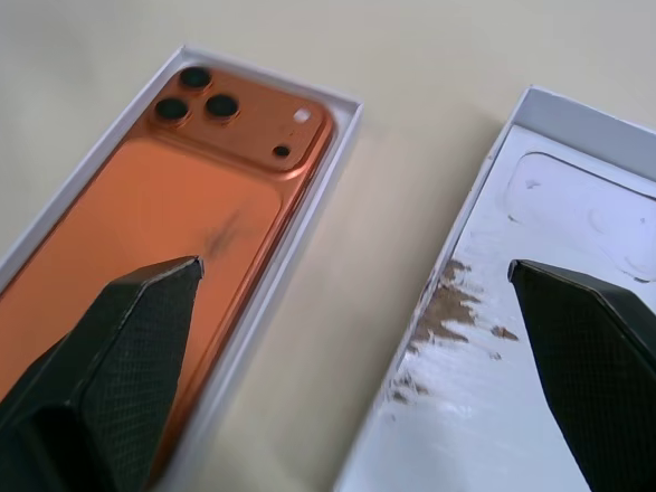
1. How far from the camera would you say the surface at x=611, y=256 is?
184 mm.
2. Checking: how far is the surface at x=5, y=277 from my camera right now?
164 mm.
3. Which object, the surface at x=418, y=251 or the surface at x=179, y=325, has more distance to the camera?
The surface at x=418, y=251.
4. If I'm looking through this camera, how far away is the surface at x=253, y=426?
152 mm.
5. What's the distance from my viewpoint to the surface at x=358, y=376?
159 mm.
